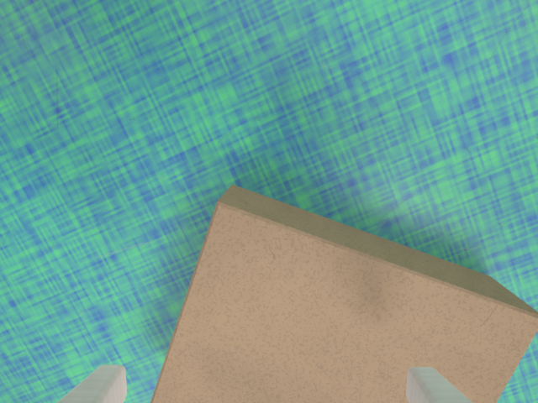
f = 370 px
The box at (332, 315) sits 0.03 m from the gripper's fingertips.
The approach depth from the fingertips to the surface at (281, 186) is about 0.05 m.
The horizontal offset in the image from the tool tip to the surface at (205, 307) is 0.02 m left.
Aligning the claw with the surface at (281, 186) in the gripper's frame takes 0.00 m right and 0.04 m up.
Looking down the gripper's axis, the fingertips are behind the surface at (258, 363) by 0.02 m.
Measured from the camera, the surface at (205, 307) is 0.11 m away.
